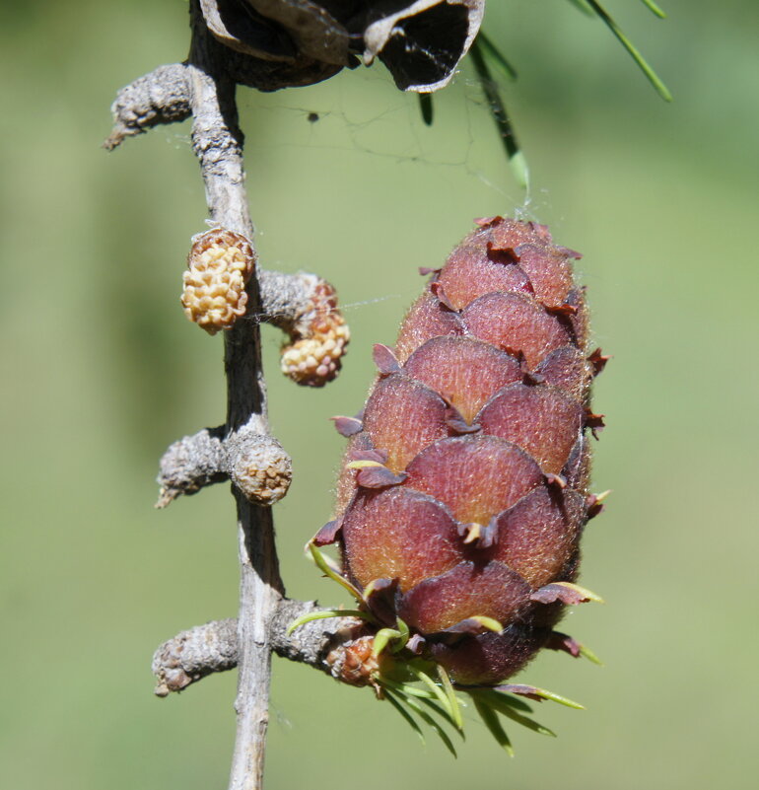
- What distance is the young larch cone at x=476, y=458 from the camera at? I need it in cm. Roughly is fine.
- 8 cm
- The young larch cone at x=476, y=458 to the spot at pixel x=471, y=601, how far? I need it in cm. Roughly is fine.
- 1 cm
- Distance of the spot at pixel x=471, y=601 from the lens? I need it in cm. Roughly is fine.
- 9 cm
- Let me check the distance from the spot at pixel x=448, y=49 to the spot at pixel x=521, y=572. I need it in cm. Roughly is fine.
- 4 cm
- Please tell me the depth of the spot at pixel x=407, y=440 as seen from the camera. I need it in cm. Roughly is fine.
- 9 cm
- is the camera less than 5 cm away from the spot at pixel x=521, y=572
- no
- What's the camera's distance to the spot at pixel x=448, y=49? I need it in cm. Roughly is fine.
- 9 cm
